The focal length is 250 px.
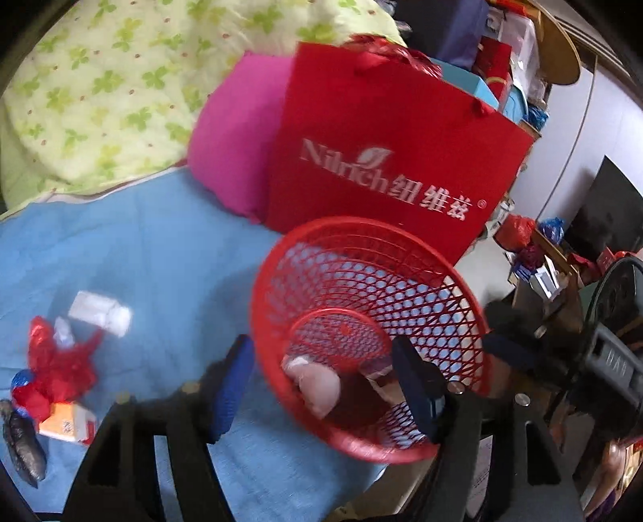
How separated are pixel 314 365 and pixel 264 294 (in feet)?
0.41

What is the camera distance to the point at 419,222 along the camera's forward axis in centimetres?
33.1

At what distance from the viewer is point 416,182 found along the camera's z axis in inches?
11.16

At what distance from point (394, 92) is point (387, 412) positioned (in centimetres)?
36.2

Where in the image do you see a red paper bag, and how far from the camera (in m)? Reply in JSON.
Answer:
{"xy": [386, 161], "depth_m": 0.274}

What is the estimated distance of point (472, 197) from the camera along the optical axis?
28.6 cm

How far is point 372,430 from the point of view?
227mm

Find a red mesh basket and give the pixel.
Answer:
(402, 289)

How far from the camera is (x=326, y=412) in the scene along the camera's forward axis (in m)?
0.23

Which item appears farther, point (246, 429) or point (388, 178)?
point (388, 178)

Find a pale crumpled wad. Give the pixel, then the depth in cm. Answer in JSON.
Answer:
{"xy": [316, 388], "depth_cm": 23.5}

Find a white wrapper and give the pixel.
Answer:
(101,313)

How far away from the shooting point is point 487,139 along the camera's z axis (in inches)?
8.47

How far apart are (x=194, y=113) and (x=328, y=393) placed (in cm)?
91.3

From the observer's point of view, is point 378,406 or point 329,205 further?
point 329,205

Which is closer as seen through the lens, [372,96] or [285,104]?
[372,96]

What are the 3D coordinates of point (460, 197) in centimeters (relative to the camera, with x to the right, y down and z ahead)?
(19.3, -10.9, 28.9)

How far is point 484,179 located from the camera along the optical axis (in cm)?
26.0

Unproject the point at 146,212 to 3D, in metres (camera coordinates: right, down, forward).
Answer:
(-0.370, -0.135, 0.416)

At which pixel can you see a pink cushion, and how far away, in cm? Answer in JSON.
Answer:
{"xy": [237, 149], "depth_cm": 38.6}

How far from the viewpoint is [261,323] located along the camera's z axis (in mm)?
157

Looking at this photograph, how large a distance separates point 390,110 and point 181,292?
357 millimetres

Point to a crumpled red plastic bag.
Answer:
(60, 366)
